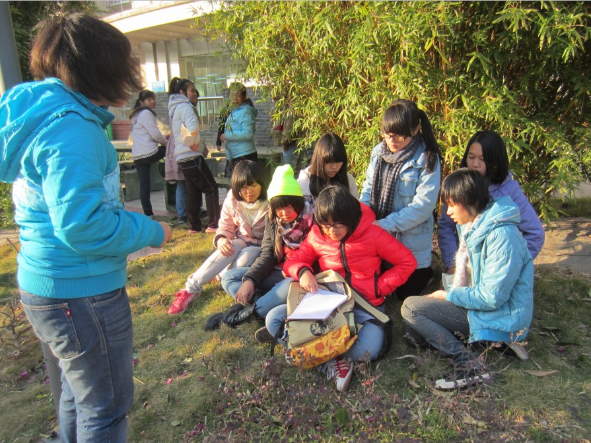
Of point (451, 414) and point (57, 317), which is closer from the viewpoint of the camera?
point (57, 317)

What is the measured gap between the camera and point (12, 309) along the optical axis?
2937mm

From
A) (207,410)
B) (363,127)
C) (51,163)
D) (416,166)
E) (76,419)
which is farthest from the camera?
(363,127)

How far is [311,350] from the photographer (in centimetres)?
229

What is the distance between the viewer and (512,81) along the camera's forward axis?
125 inches

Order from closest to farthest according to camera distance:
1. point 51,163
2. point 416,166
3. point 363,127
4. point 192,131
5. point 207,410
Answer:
point 51,163, point 207,410, point 416,166, point 363,127, point 192,131

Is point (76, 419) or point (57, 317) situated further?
point (76, 419)

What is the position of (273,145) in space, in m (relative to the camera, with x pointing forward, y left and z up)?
(6.76, 0.32, 1.14)

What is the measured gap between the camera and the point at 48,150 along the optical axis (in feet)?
4.16

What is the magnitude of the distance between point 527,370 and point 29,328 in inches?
122

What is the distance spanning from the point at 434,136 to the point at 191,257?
255 cm

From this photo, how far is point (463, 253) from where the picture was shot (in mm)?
2488

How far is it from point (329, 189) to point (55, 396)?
5.43 feet

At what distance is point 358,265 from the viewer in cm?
266

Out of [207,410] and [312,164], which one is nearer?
[207,410]

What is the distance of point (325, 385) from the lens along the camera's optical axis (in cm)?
238

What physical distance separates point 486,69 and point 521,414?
2.00 m

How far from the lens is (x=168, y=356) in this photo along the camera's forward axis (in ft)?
9.05

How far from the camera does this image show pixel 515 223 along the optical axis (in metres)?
2.27

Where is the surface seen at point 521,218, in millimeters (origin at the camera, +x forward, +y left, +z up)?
(2683, -1350, 20)

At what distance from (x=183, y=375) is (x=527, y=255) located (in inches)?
77.6

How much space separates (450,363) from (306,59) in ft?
8.80

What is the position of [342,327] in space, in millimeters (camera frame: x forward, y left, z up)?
(2329, -242, -549)
